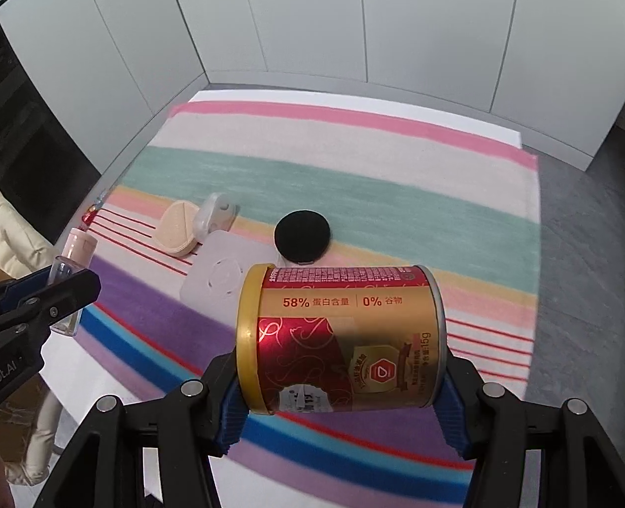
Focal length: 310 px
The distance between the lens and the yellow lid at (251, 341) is 88 mm.
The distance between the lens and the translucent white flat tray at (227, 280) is 259 mm.
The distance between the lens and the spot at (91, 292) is 139 mm.
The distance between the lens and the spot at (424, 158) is 318 mm.
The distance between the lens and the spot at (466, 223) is 272 mm.
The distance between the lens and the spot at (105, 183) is 1115 mm.
